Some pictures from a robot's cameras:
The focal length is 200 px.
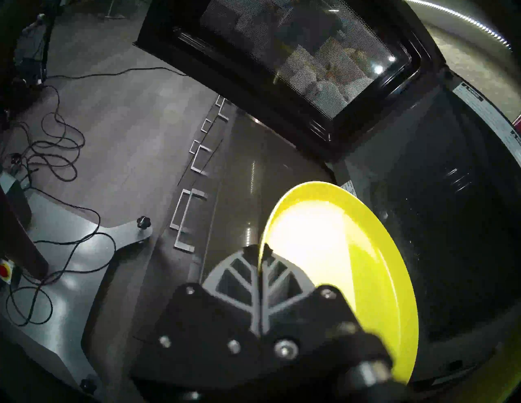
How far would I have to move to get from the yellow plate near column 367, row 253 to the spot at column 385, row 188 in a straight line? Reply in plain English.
Around 298 millimetres, point to point.
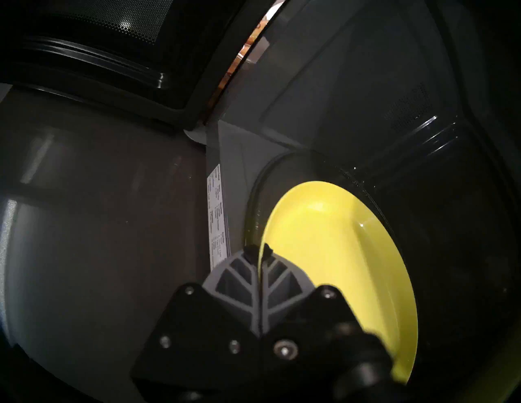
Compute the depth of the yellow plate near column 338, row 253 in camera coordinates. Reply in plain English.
It's 190 millimetres away.
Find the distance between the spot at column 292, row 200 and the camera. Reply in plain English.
Somewhere near 173 millimetres.
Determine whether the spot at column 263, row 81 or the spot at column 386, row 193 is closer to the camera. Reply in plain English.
That would be the spot at column 263, row 81.
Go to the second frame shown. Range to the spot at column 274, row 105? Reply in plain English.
The depth is 210 millimetres.
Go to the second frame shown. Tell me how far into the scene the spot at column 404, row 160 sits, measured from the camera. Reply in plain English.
That's 327 millimetres.
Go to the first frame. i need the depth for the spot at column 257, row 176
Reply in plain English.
The spot at column 257, row 176 sits about 284 millimetres away.
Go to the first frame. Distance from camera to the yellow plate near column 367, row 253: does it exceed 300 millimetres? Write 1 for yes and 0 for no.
0
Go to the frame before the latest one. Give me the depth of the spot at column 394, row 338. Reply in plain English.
156 millimetres.
